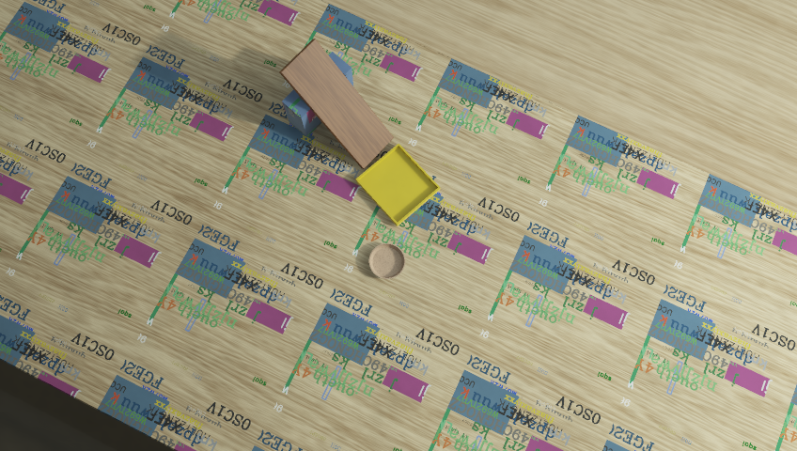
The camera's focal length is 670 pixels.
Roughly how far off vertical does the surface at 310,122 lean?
0 degrees
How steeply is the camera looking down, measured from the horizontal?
76 degrees
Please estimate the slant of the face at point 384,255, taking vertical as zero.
90 degrees
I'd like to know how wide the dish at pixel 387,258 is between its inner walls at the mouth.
4.9 centimeters
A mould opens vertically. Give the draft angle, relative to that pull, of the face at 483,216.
90 degrees
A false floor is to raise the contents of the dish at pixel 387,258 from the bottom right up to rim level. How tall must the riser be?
0.8 centimeters
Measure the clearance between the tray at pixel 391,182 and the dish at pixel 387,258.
2.9 centimeters
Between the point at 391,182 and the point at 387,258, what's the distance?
11.3 centimeters
